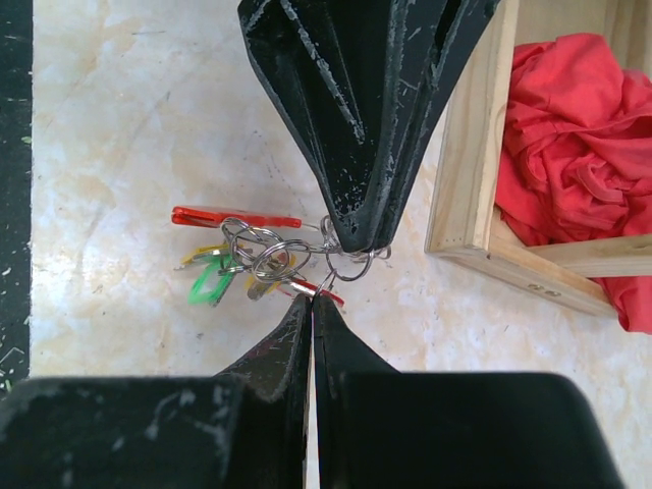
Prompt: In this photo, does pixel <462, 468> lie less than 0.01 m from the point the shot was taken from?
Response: No.

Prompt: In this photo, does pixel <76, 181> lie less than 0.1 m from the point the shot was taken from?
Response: No.

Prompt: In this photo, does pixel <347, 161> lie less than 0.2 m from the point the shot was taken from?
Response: Yes.

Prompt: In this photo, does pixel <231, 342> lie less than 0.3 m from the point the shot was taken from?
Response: Yes.

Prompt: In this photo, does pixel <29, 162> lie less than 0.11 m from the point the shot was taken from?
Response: No.

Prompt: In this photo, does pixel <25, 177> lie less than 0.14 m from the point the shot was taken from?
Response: No.

